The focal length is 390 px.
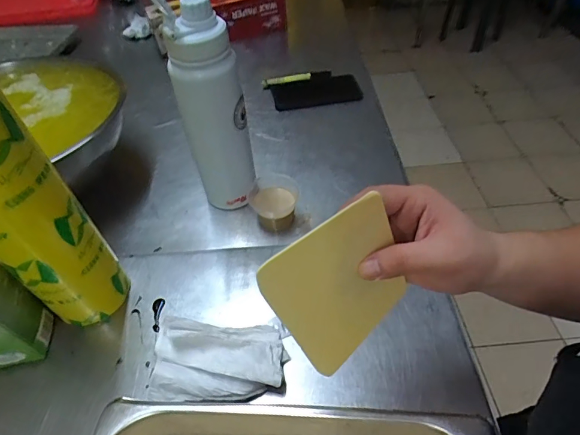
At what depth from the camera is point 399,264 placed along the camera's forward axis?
0.247 metres

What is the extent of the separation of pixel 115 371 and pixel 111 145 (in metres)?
0.331

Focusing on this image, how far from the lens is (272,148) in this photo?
67.9 cm

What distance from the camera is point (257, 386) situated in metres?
0.384

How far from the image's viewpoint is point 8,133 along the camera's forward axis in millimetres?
295

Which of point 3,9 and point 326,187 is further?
point 3,9

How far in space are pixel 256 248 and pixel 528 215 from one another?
76.06 inches

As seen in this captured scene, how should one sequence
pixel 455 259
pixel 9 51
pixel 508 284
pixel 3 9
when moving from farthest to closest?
1. pixel 3 9
2. pixel 9 51
3. pixel 508 284
4. pixel 455 259

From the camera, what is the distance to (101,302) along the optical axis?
1.456ft

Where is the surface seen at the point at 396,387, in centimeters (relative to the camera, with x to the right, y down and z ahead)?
(10.7, 17.1, 38.9)

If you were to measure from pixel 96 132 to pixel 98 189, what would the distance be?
102 mm

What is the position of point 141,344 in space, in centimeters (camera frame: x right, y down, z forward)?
(-16.6, 14.2, 43.5)

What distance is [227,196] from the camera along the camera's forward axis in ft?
1.834

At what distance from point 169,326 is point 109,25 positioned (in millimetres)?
1143

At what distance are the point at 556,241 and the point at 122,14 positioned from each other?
127.1 centimetres

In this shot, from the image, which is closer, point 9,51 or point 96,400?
point 96,400

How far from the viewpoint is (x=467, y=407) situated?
0.384 metres

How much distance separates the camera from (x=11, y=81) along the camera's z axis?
592 millimetres

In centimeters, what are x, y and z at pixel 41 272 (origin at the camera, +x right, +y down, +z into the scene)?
(-23.8, 5.2, 37.1)

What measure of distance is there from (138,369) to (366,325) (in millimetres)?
263

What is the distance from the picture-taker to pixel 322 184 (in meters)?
0.608

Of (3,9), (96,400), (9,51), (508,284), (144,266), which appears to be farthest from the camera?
(3,9)

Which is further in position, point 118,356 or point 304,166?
point 304,166
